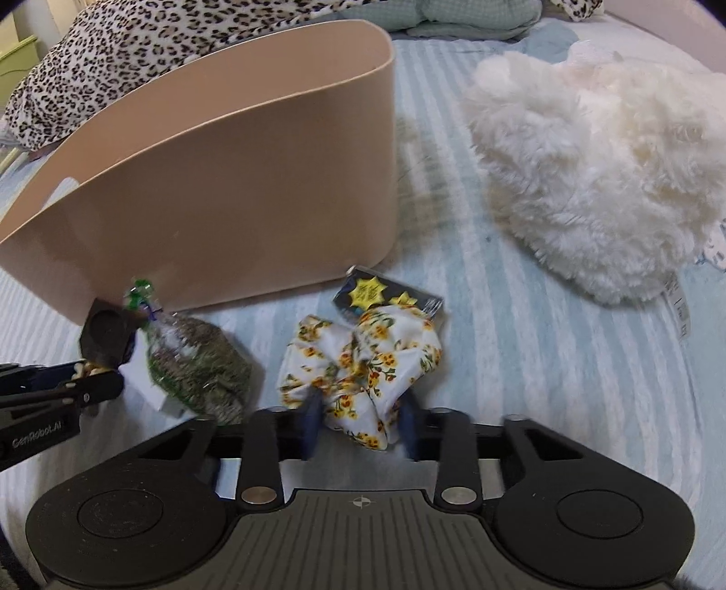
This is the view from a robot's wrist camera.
Depth-wise, the point at 359,247 or the point at 262,223: which comes first? Reply in plain English.
The point at 262,223 is in front.
nearer the camera? the point at 380,357 or the point at 100,313
Reply in plain English.
The point at 380,357 is nearer.
Is it more than 9 cm from the camera to the point at 472,484? Write 1 for yes and 0 for no.
0
